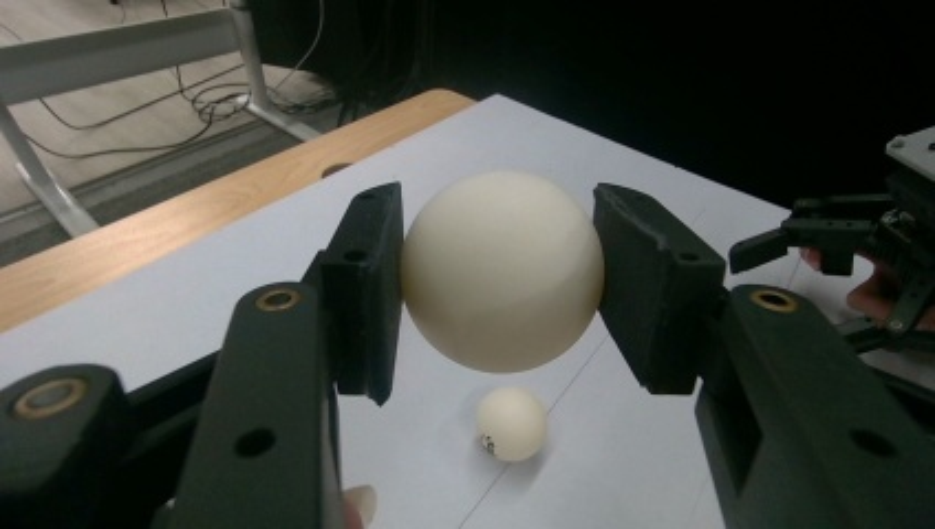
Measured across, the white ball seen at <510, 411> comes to 1.4 inches.
